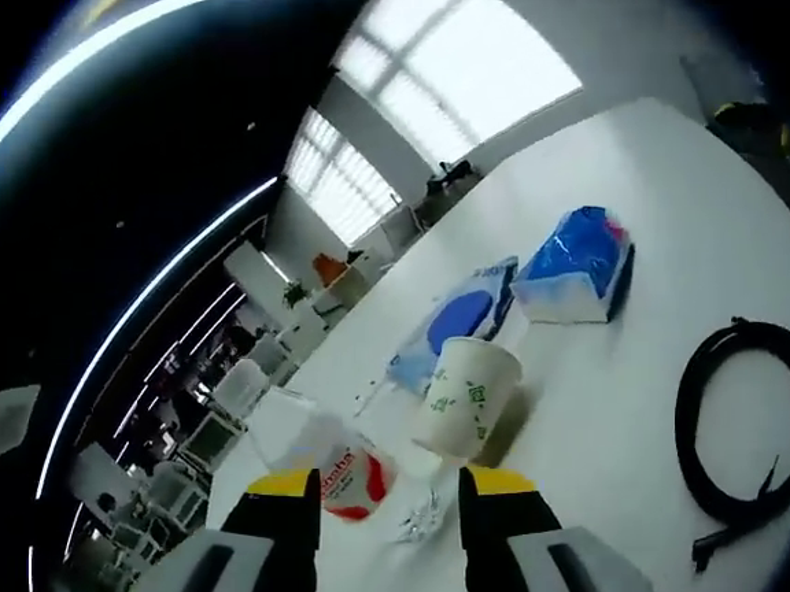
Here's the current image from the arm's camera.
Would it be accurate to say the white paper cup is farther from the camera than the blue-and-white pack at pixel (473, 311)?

no

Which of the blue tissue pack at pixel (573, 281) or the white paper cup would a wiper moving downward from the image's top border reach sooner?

the blue tissue pack

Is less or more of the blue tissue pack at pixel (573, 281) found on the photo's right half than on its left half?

more

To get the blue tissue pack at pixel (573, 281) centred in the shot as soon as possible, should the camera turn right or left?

right

